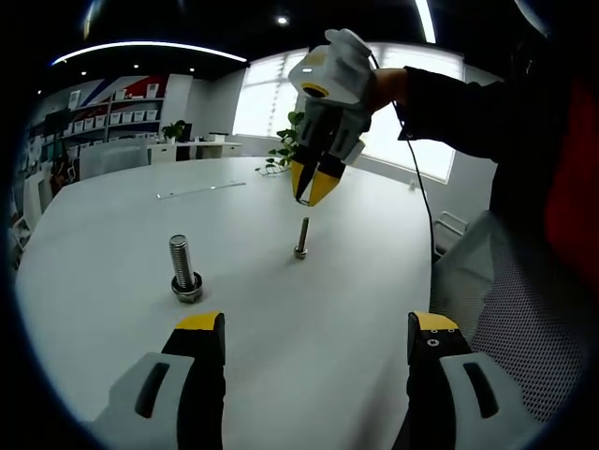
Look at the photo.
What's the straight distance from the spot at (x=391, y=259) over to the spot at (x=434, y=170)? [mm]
2250

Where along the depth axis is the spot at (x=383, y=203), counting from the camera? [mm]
738

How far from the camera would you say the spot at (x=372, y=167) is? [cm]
241.3

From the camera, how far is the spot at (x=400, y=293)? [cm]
25.3

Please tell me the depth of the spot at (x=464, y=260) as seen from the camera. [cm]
27.1

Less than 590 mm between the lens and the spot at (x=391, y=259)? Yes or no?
yes

